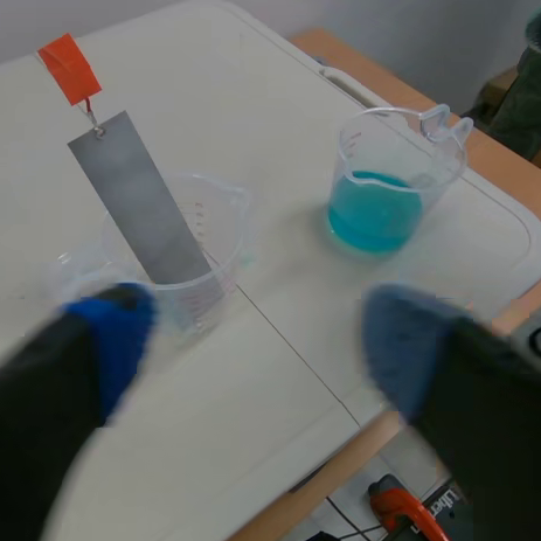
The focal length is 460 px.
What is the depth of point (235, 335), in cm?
34.3
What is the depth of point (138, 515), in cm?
27.5
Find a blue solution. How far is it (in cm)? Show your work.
Pixel: (373, 216)
Edge pixels: (329, 201), (417, 223)
Size in the image = √((417 − 329)² + (223 − 201)²) = 91 px
True size ≈ 7.2 cm
Distance = focal length × true size / size in the image = 460 × 7.2 / 91 = 36.4 cm
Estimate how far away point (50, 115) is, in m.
0.474
